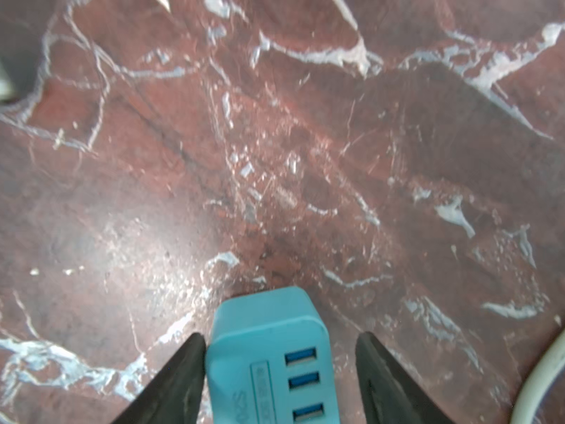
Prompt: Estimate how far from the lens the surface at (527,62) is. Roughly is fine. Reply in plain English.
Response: Looking through the camera, the surface at (527,62) is about 13 centimetres away.

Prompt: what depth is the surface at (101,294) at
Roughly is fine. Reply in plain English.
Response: The range from the camera to the surface at (101,294) is 12 centimetres.

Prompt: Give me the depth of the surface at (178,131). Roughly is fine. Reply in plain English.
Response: The surface at (178,131) lies at roughly 12 centimetres from the camera.

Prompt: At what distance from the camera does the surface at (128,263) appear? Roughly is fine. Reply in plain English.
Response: From where the picture was taken, the surface at (128,263) is about 12 centimetres away.

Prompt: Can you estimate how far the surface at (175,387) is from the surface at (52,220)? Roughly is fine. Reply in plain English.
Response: A string stretched from the surface at (52,220) to the surface at (175,387) would measure 10 centimetres.

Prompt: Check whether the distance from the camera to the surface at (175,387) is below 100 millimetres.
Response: yes

